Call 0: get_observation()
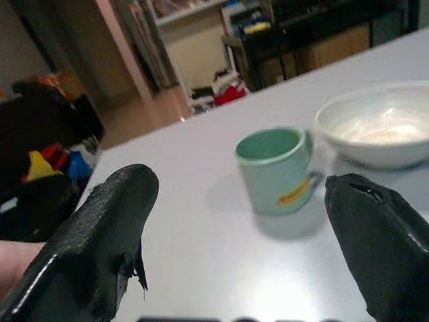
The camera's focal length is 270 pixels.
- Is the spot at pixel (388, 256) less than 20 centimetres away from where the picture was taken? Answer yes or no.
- yes
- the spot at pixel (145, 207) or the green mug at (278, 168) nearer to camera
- I'd say the spot at pixel (145, 207).
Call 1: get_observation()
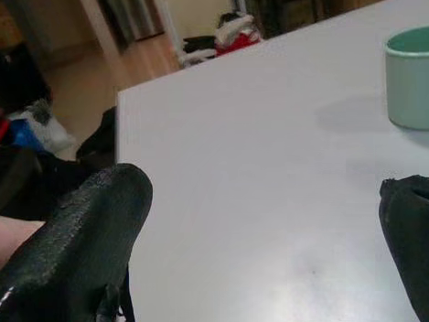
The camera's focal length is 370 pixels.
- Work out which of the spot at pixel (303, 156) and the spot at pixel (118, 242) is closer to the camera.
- The spot at pixel (118, 242), it seems.
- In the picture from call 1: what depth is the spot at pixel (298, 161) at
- Around 37.8 centimetres.
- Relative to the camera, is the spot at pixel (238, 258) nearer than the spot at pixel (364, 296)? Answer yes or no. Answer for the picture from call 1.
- no
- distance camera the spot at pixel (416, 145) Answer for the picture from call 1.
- I'd estimate 34.3 centimetres.
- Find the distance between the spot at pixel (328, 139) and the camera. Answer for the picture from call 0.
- Its depth is about 32.8 centimetres.
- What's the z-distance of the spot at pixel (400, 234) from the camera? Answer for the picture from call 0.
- Close to 6.5 centimetres.
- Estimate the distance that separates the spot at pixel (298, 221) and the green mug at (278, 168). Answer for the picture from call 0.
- The distance is about 7.0 centimetres.
